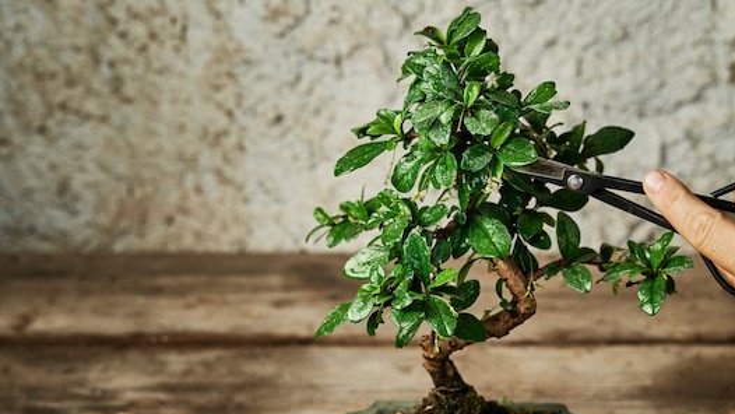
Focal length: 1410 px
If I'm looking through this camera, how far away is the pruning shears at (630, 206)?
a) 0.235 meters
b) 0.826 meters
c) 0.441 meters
b
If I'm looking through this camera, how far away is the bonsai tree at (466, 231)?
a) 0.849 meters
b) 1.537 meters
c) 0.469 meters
a
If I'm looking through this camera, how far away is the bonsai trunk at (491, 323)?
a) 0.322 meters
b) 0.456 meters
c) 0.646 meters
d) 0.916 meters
d
